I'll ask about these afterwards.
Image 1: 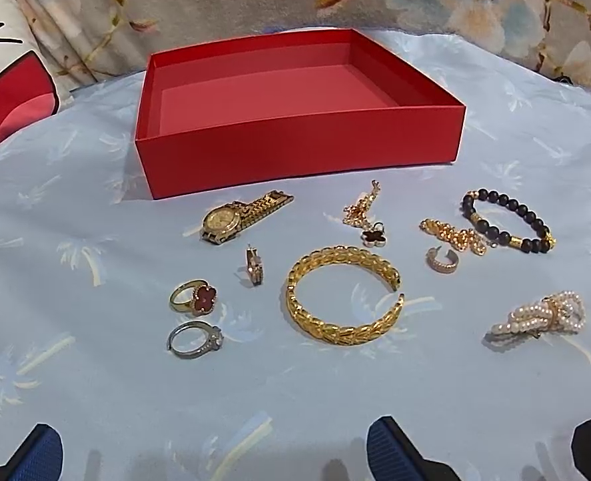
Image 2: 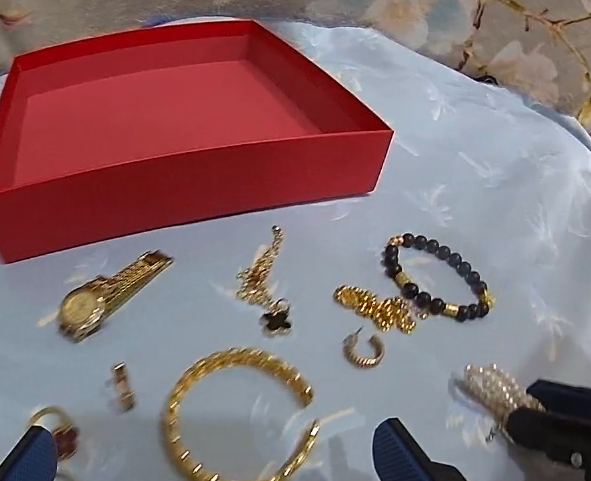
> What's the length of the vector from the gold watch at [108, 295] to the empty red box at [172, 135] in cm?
16.2
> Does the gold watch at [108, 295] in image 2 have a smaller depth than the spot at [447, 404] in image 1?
No
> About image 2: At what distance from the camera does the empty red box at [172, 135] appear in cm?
29.4
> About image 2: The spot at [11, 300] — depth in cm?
16.7
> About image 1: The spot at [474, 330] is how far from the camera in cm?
17.9
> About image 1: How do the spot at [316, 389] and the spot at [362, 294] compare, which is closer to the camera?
spot at [316, 389]
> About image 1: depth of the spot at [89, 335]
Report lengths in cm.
17.2
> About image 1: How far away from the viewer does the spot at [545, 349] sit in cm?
16.9
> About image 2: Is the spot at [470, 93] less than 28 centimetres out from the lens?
No
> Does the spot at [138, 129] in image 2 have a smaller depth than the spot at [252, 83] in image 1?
Yes
